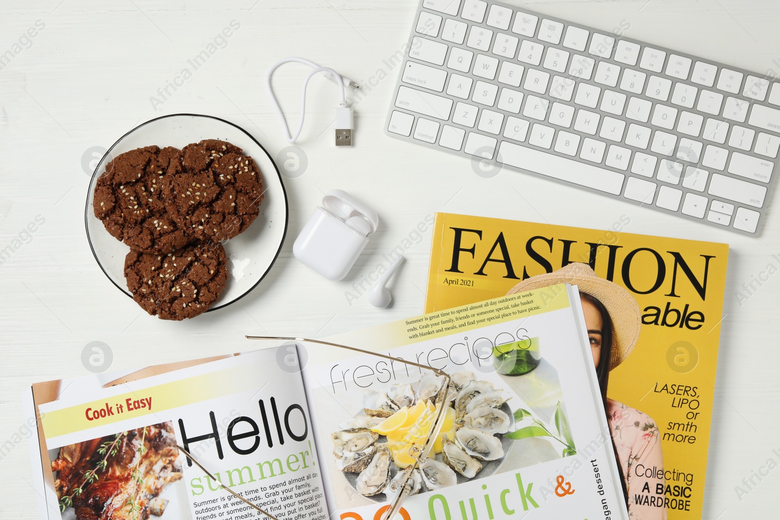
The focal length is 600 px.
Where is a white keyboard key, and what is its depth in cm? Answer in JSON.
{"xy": [561, 167], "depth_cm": 44.2}
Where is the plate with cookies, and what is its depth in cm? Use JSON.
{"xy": [185, 214], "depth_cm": 40.4}
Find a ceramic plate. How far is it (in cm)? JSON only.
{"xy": [239, 248], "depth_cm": 43.2}
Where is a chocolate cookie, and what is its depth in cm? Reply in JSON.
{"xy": [140, 200], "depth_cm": 40.7}
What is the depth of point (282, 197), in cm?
42.8
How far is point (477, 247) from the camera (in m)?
0.444
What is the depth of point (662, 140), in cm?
44.3
